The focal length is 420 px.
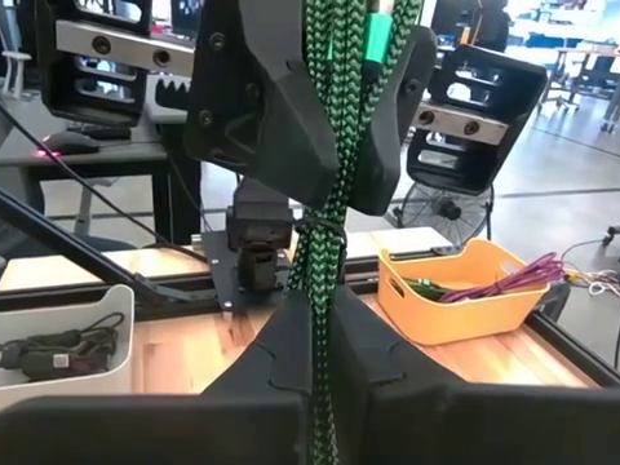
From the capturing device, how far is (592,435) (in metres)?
0.038

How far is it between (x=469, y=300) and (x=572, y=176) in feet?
13.344

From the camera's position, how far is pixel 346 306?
0.092 m

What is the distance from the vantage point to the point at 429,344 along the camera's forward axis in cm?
54.6

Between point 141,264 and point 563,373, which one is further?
point 141,264

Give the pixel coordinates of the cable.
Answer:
(318, 300)

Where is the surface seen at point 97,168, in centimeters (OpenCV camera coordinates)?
(-46.6, -14.0, 87.6)

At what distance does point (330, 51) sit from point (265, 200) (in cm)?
42.0

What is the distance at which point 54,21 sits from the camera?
13.4 centimetres

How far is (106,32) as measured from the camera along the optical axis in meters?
0.139

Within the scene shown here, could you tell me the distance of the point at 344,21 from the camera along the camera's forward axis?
107 mm

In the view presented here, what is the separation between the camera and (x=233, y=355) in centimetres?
49.0

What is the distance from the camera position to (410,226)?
7.692 ft

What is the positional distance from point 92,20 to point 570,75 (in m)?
6.066

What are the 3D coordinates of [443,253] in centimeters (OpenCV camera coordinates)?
(22.5, 3.6, 73.1)

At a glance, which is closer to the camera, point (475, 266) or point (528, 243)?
point (475, 266)

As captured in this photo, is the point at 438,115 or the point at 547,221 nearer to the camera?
the point at 438,115

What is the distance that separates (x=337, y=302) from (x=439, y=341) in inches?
19.55
